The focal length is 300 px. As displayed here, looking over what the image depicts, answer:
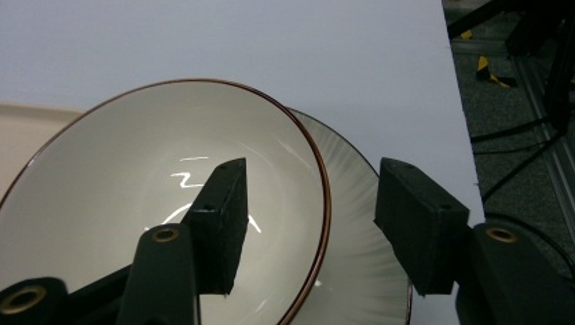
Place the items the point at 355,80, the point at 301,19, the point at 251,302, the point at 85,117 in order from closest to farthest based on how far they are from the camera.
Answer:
the point at 85,117 → the point at 251,302 → the point at 355,80 → the point at 301,19

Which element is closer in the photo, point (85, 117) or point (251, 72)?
point (85, 117)

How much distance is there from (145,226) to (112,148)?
0.143ft

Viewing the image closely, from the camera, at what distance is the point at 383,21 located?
25.8 centimetres

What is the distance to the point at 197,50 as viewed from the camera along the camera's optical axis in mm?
250

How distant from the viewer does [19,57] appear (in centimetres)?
25.8

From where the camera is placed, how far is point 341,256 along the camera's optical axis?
0.485 feet

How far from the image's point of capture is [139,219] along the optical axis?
0.149 metres

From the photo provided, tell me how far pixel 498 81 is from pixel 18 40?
1.288 metres

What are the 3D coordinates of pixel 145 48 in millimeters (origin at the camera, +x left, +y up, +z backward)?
(122, 98, -255)

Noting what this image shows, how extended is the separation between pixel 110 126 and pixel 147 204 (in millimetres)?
45

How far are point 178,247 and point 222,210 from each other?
0.044ft

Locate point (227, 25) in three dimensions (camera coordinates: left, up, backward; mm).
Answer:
(54, 122, -266)

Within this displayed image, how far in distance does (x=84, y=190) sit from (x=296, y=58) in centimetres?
17.3

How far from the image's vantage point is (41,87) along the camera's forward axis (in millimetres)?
236

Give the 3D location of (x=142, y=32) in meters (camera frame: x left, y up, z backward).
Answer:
(0.131, 0.118, -0.268)

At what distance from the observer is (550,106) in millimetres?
970

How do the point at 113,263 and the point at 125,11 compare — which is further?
the point at 125,11

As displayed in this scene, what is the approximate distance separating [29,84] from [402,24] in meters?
0.312

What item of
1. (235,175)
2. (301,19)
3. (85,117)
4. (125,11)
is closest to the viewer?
(235,175)

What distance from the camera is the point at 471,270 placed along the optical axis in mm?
66

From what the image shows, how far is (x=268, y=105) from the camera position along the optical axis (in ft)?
0.410
